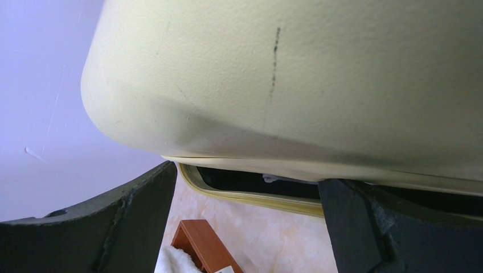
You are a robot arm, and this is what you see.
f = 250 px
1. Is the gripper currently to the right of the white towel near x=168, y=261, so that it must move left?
Yes.
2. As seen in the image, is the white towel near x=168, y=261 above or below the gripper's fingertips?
Below.
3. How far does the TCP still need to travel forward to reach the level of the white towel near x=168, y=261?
7 millimetres.
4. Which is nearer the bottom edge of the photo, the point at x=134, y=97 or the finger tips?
The finger tips.
